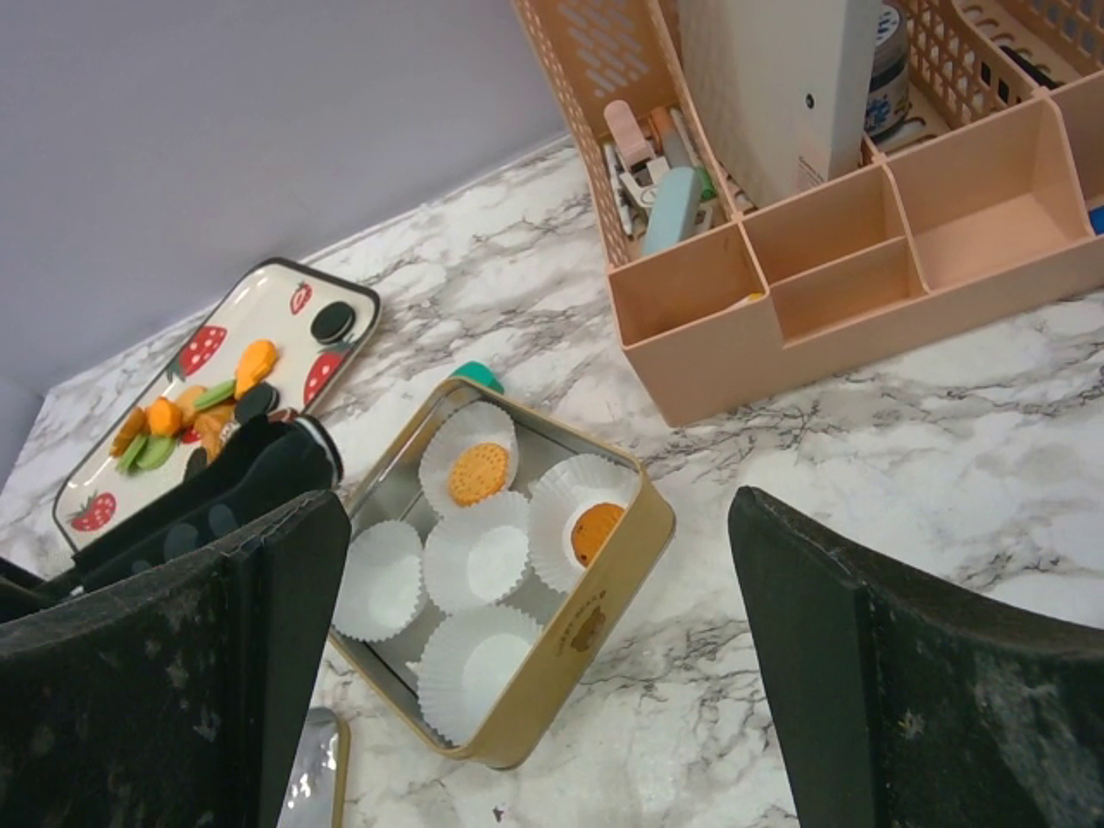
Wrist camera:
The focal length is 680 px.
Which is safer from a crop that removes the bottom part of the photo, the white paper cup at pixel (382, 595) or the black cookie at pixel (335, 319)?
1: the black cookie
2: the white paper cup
1: the black cookie

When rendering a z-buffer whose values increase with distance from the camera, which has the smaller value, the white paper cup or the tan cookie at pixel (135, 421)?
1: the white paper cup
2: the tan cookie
1: the white paper cup

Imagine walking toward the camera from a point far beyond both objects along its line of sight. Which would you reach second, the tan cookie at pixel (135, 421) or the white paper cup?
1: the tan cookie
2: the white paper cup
2: the white paper cup

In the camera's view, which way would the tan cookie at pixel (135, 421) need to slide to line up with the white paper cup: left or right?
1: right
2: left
1: right

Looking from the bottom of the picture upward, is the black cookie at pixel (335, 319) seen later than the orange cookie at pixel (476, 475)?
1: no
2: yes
2: yes

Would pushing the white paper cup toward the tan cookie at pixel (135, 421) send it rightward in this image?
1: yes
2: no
2: no

